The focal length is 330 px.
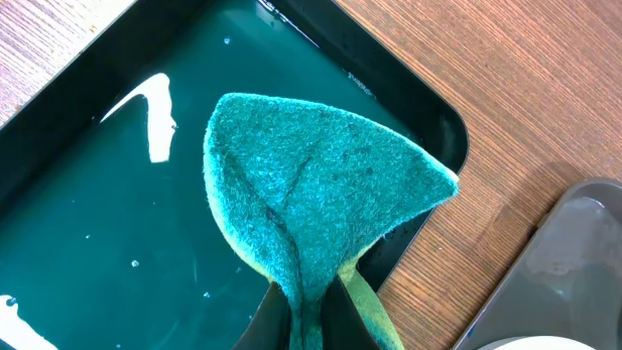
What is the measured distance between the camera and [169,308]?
18.5 centimetres

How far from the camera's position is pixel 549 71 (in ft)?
0.848

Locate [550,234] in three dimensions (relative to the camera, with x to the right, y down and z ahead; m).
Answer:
(0.179, 0.044, 0.242)

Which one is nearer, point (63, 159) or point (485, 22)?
point (63, 159)

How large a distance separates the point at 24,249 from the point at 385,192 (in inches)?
7.68

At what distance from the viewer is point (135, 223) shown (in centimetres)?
18.5

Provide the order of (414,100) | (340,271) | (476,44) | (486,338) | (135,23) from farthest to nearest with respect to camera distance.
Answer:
(476,44)
(486,338)
(414,100)
(135,23)
(340,271)

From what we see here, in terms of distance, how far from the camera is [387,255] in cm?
18.1

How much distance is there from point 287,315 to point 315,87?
16.7cm

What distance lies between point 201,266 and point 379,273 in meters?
0.102

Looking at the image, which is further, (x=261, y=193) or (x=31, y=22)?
(x=31, y=22)

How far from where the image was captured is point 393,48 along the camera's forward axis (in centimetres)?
23.2

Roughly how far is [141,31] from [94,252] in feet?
0.408

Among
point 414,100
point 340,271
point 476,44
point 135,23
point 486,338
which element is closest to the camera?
point 340,271

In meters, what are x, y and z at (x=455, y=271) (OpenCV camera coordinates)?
(0.100, 0.067, 0.226)

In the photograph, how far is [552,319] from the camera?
0.773ft

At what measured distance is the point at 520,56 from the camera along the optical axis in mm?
254

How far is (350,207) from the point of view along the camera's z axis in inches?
3.67

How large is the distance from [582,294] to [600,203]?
0.071m

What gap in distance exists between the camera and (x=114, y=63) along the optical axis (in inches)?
6.78

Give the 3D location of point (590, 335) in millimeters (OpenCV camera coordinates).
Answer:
(206, 118, 241)

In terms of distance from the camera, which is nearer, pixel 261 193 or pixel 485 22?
pixel 261 193

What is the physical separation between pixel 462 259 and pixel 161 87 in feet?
0.746
